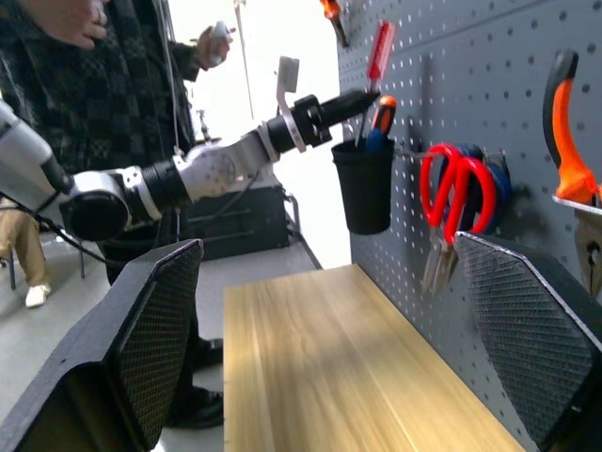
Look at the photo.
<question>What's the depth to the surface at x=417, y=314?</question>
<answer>Approximately 53.5cm.</answer>
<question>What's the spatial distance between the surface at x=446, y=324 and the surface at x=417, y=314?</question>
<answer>Best guess: 7.7cm.</answer>
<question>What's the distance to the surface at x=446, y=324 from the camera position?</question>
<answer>Close to 45.8cm.</answer>
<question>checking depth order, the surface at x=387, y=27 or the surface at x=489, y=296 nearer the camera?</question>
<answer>The surface at x=489, y=296 is closer.</answer>
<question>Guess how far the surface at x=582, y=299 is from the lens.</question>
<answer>6.5cm from the camera.</answer>
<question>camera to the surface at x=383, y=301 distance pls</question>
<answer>62.7cm, roughly.</answer>
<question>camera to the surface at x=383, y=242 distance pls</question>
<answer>It's roughly 62.8cm from the lens.</answer>
